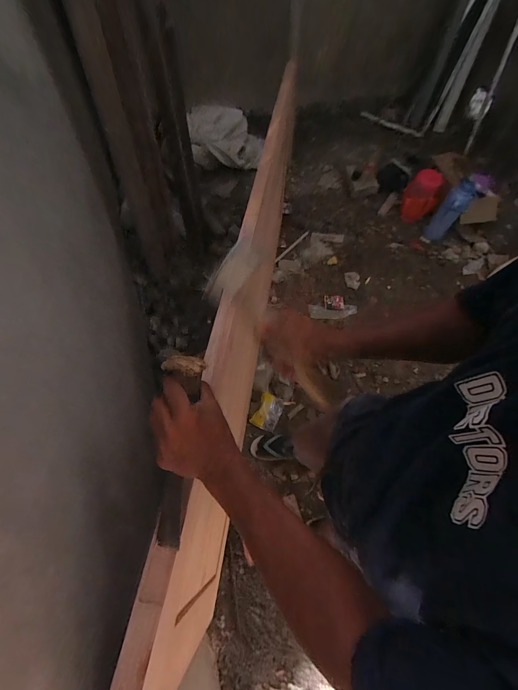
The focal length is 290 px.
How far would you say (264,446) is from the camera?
4.425 ft

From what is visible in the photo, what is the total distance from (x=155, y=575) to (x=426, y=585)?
12.63 inches

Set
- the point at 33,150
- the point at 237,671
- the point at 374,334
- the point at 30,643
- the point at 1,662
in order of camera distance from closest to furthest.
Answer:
the point at 1,662
the point at 30,643
the point at 374,334
the point at 33,150
the point at 237,671

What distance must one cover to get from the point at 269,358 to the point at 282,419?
1.104 m

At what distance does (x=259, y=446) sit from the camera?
1.350 metres

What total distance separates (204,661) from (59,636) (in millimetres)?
961

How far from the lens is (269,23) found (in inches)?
10.62

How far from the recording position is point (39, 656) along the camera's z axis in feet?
0.958

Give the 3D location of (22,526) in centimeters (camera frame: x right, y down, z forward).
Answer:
(-25.6, 19.9, 31.5)

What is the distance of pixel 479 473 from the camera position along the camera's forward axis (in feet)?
0.801

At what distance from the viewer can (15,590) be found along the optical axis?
0.924 ft

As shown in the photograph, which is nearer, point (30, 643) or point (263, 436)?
point (30, 643)

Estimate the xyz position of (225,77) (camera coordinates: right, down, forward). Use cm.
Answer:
(-4.7, -37.2, 42.0)

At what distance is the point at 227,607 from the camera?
1088 millimetres

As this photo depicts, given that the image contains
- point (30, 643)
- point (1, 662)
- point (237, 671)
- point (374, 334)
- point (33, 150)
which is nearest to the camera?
point (1, 662)

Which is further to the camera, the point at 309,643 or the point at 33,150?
the point at 33,150

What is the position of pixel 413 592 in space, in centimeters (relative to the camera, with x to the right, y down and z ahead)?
(16.2, 26.2, 30.5)

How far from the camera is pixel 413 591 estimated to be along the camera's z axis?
0.306 meters

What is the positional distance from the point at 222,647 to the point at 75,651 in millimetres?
979

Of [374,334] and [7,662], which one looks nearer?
[7,662]

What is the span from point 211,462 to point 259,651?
120.6 centimetres

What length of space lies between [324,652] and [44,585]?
0.302 meters

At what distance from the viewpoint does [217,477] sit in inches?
13.66
